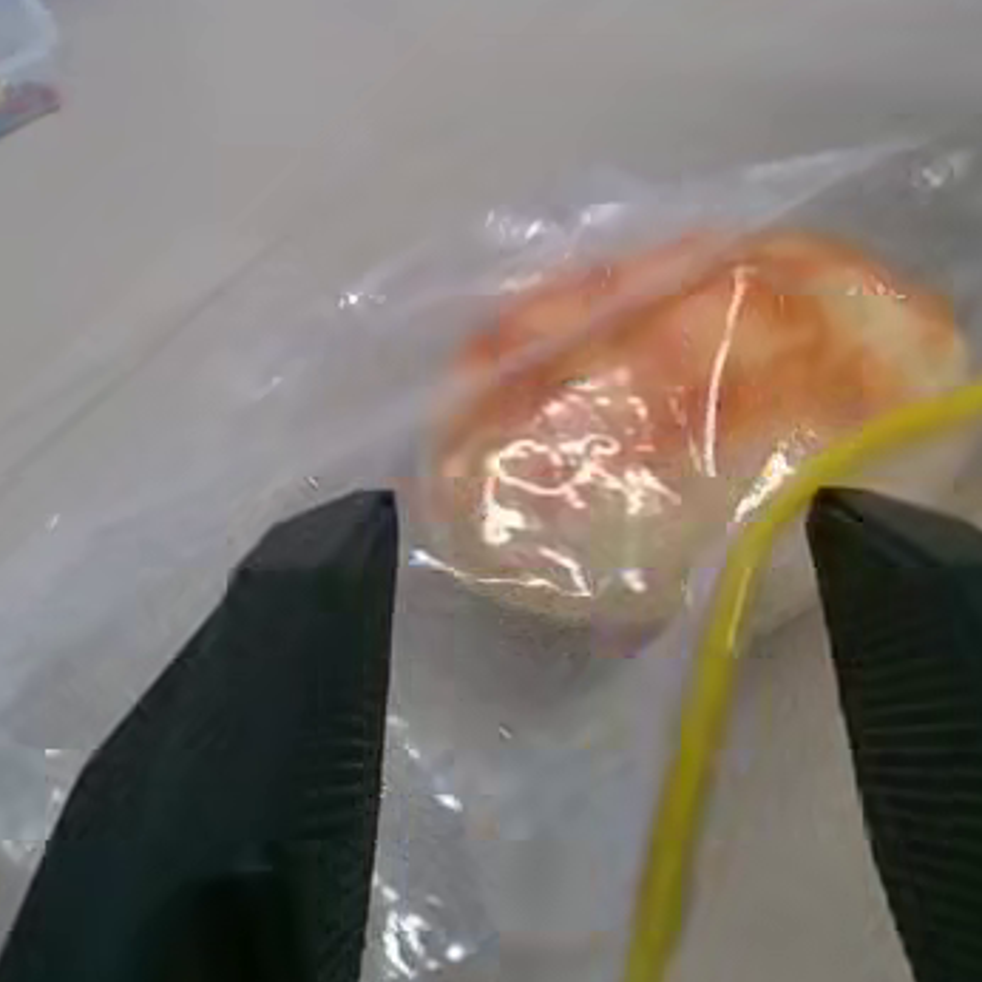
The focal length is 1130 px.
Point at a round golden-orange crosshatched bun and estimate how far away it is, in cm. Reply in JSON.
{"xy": [654, 387], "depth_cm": 18.1}
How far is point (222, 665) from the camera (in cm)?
7.0
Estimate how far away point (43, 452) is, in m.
0.239
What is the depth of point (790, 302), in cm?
18.5
